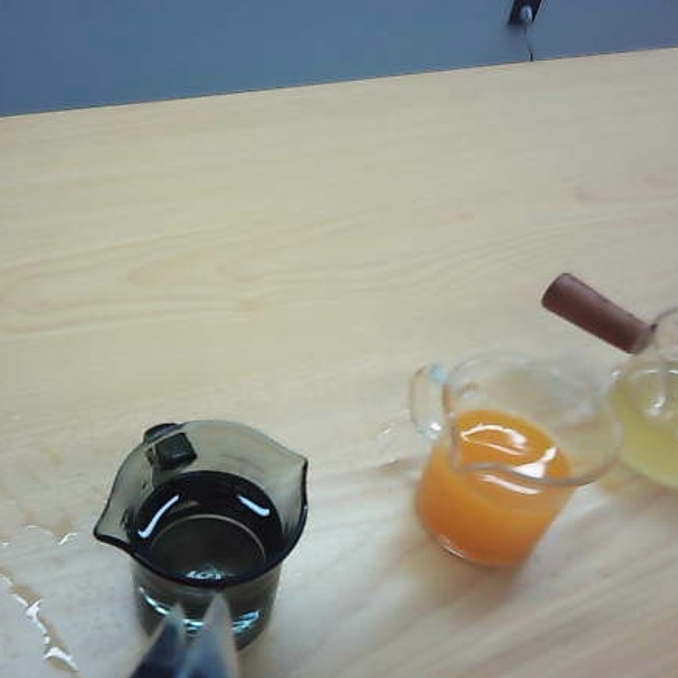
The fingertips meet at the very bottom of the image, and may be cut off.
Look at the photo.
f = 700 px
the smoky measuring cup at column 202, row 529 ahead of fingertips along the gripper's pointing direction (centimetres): 11.7
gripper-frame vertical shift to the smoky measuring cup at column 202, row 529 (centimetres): down by 8.1
